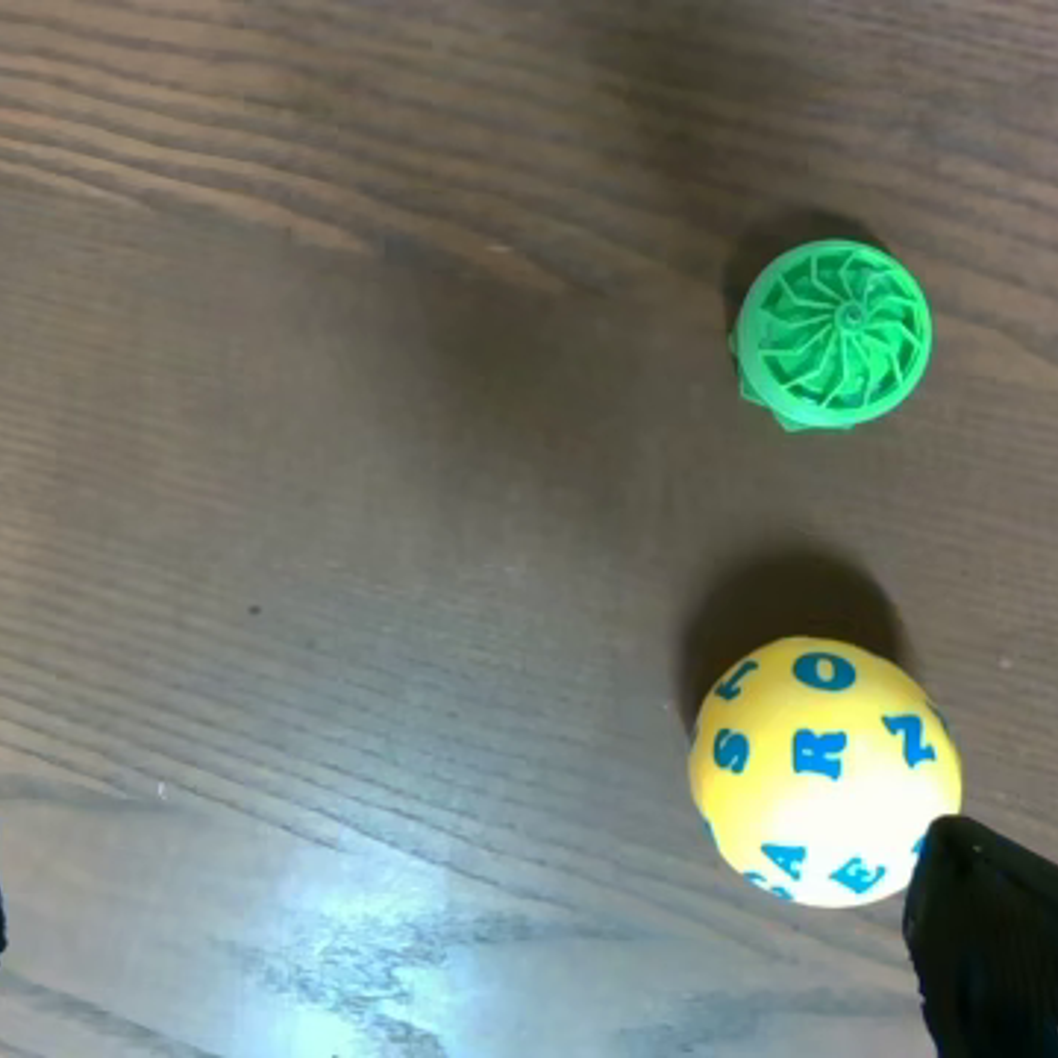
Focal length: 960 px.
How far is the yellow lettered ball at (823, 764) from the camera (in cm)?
23.4
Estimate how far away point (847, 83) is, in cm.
29.0
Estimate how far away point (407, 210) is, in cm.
29.9
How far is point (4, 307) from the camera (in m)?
0.307
